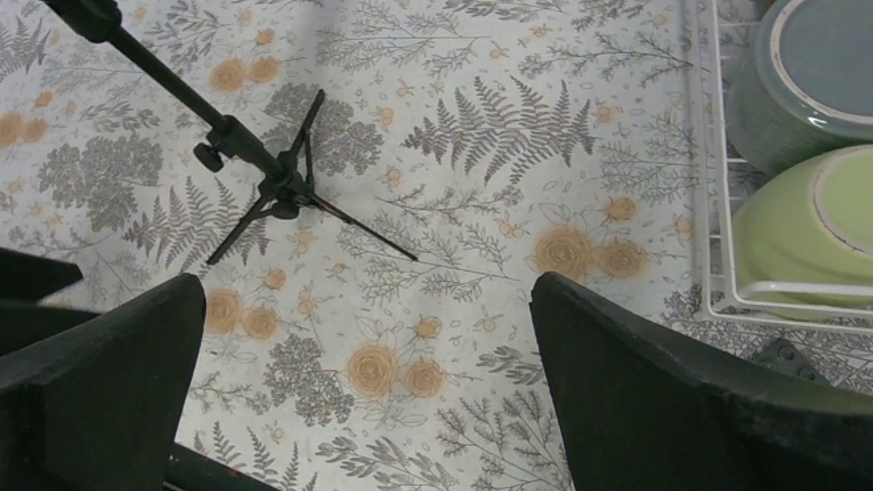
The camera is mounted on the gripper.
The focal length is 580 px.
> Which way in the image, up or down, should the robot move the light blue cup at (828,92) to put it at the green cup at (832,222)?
down
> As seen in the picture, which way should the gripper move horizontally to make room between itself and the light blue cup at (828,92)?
left
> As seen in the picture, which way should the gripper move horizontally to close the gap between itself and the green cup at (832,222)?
right
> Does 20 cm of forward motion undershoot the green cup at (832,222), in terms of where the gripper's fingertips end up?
no
